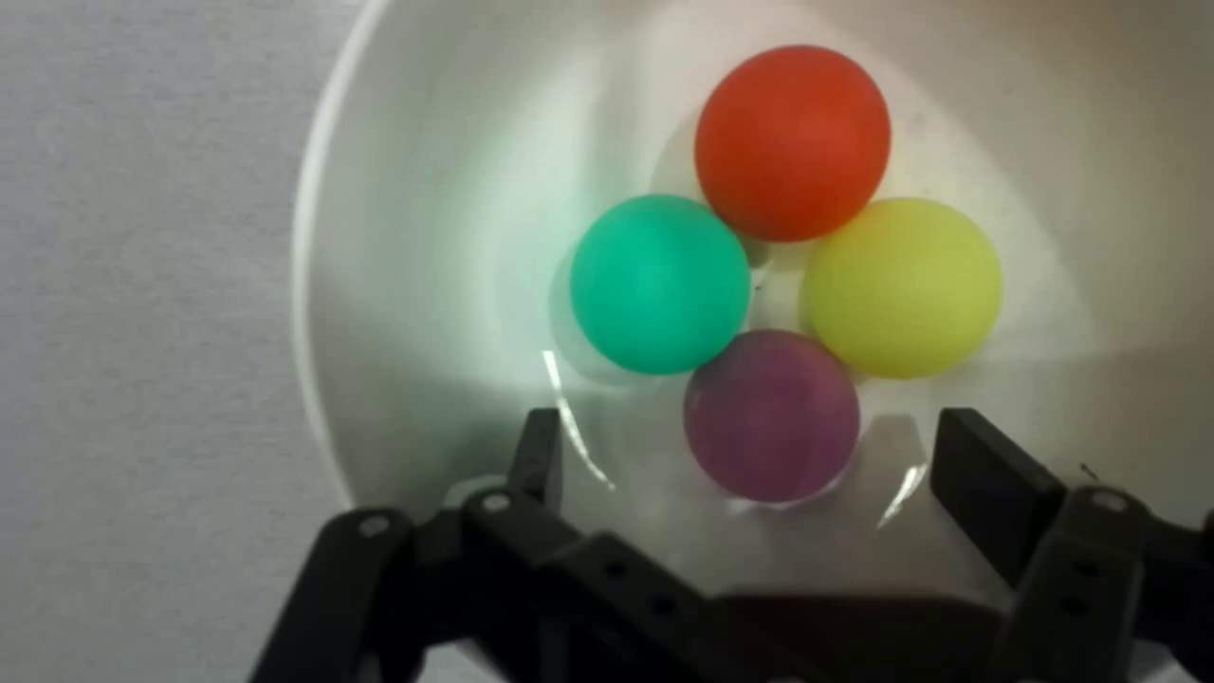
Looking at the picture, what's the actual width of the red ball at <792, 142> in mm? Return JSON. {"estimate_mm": 39}
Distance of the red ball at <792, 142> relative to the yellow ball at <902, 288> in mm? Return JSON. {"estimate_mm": 39}
